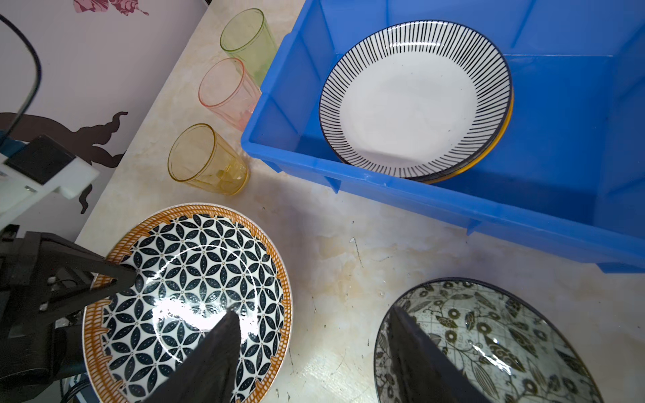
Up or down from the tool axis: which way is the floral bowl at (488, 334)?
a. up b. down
b. down
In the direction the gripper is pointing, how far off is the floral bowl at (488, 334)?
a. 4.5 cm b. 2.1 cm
a. 4.5 cm
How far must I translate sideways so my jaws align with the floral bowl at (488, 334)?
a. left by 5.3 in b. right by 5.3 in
b. right by 5.3 in
